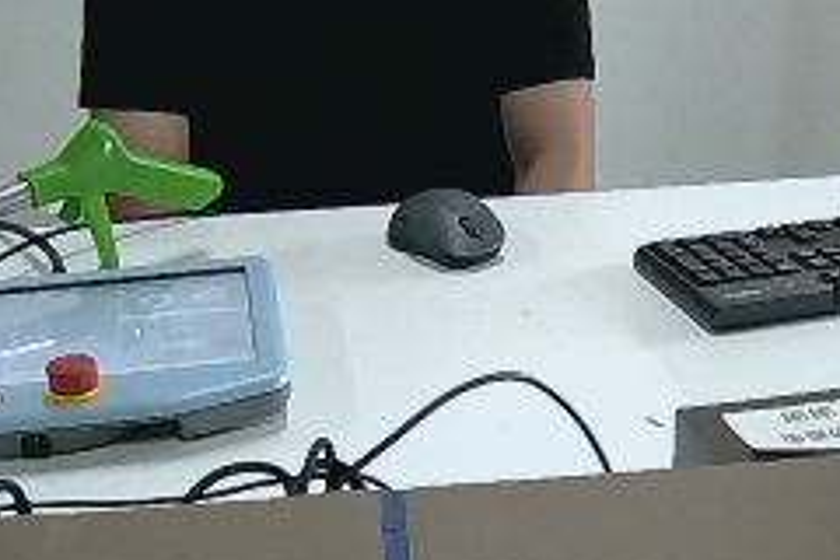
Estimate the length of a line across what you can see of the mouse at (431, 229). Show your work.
True size ≈ 8.6 cm
Edges: (390, 229), (502, 229)
Size in the image = 502 − 390 = 112 px
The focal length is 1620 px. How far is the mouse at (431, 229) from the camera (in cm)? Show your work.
Distance = focal length × true size / size in the image = 1620 × 8.6 / 112 = 124.4 cm
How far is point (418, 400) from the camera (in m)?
0.982
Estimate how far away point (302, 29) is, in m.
1.468
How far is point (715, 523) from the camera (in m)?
0.633
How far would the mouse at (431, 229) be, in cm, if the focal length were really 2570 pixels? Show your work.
Distance = focal length × true size / size in the image = 2570 × 8.6 / 112 = 197.3 cm
